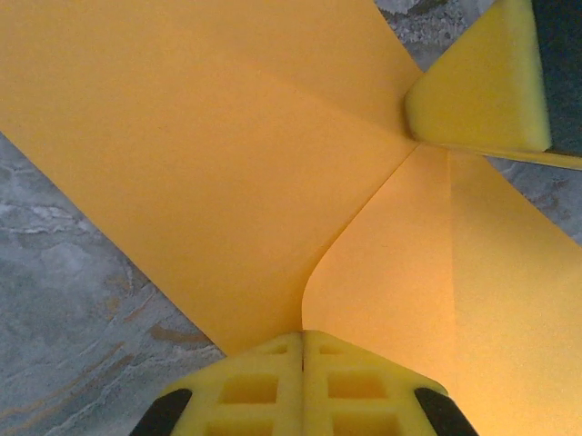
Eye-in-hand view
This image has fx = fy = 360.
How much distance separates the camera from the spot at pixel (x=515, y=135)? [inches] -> Roughly 3 inches from the viewpoint.
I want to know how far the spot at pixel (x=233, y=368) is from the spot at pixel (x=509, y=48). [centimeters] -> Just about 9 centimeters.
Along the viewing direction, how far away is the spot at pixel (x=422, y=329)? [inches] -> Estimated at 4 inches.
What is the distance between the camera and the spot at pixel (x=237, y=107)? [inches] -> Somewhere near 4 inches.
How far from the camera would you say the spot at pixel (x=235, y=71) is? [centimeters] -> 9 centimeters, roughly.
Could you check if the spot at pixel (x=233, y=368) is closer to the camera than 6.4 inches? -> Yes.
